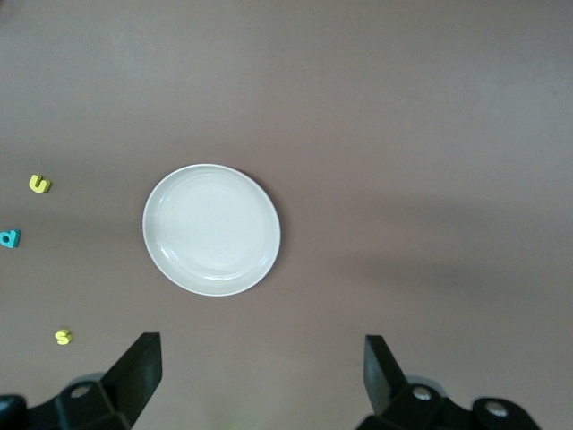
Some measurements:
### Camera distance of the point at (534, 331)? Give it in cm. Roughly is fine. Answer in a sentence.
I'd estimate 53 centimeters.

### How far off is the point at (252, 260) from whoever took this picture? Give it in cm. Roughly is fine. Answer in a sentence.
The depth is 52 centimeters.

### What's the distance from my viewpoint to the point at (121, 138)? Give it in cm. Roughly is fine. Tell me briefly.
Depth: 49 centimeters.

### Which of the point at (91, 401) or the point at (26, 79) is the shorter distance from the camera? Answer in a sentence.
That would be the point at (91, 401).

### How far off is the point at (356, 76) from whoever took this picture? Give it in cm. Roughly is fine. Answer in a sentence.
That's 45 centimeters.

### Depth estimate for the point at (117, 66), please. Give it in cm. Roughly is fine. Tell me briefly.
Looks like 46 centimeters.

